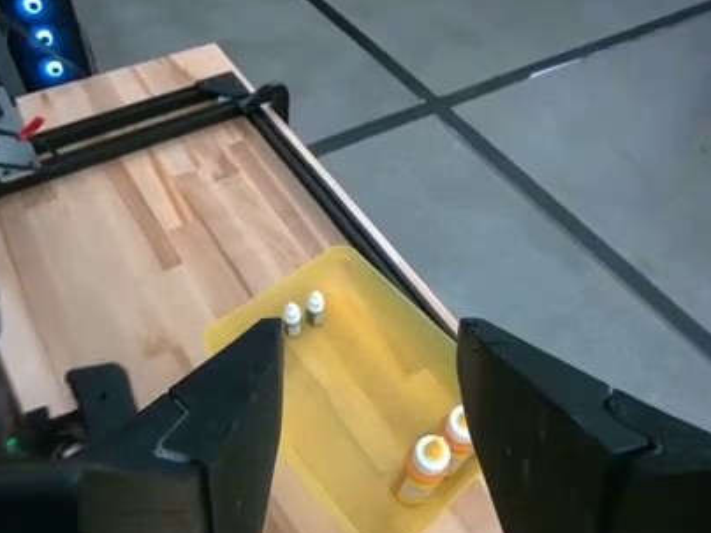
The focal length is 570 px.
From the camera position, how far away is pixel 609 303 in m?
1.780

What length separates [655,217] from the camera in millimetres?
2039

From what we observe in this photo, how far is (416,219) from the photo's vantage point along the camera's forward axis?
1.913 meters

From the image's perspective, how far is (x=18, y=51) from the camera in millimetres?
1853

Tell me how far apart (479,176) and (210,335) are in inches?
65.99

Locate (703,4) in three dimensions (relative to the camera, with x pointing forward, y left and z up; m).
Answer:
(3.051, -1.831, 1.385)

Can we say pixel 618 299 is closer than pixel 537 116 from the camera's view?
Yes

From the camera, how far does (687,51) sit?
2.738 metres

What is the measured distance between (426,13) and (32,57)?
5.753ft

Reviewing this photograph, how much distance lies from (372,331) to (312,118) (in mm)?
1688

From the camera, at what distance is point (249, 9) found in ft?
8.569

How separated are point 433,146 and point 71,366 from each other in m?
1.773

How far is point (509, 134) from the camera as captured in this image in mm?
2231

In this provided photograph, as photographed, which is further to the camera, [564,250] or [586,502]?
[564,250]

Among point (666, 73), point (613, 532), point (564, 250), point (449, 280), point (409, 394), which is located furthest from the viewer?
point (666, 73)

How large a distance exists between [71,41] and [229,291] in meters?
1.739

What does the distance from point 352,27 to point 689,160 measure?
4.948 ft

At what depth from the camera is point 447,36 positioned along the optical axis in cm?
262.8

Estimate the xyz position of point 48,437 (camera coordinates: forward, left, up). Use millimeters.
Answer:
(370, 203, -113)

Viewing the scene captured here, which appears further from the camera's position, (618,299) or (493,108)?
(493,108)

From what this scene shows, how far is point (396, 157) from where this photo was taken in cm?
209.1

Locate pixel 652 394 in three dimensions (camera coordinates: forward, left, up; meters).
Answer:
(1.601, -0.804, -0.348)

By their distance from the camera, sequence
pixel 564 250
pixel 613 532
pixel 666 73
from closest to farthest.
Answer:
1. pixel 613 532
2. pixel 564 250
3. pixel 666 73
